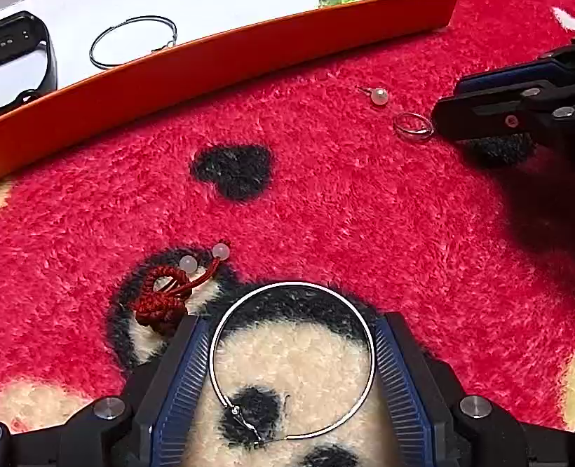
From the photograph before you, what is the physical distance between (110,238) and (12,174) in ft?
0.21

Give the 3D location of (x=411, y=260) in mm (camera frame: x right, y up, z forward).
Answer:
(41, -9, 140)

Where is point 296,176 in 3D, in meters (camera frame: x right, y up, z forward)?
(0.004, 0.021, 0.161)

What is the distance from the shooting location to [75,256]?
0.461 feet

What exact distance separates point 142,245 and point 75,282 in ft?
0.09

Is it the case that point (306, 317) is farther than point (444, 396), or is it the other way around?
point (306, 317)

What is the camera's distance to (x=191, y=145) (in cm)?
16.9

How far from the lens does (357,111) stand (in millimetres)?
182

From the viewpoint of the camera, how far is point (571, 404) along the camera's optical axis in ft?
0.36

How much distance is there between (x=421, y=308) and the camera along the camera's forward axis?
0.13 meters

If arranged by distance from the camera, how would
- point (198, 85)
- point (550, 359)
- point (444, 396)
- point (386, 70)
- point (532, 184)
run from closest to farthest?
point (444, 396), point (550, 359), point (532, 184), point (198, 85), point (386, 70)

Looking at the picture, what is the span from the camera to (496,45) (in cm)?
21.4

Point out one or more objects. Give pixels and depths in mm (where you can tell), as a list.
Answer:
- red cover [363, 230]: 147 mm
- red knotted charm [171, 287]: 131 mm
- large silver bangle [292, 358]

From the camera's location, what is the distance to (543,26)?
0.739 ft

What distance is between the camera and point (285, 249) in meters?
0.14

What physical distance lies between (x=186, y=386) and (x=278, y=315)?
41mm

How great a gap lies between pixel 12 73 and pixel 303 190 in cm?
18.1

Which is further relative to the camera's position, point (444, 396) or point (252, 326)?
point (252, 326)
